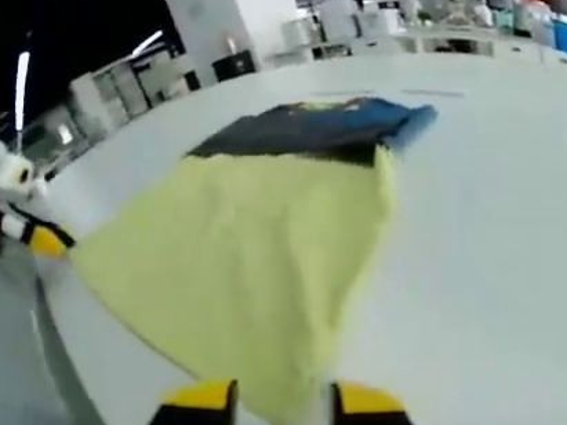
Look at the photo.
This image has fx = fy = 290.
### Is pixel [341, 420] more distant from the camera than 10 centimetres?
No.

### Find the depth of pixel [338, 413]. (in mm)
Roughly 76 millimetres.

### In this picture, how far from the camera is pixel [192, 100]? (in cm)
Roughly 121.5 centimetres.

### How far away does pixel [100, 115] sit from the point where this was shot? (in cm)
Roughly 504.8 centimetres.

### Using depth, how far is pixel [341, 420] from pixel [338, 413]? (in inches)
Roughly 0.2 inches.

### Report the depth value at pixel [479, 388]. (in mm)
Roughly 89 millimetres.

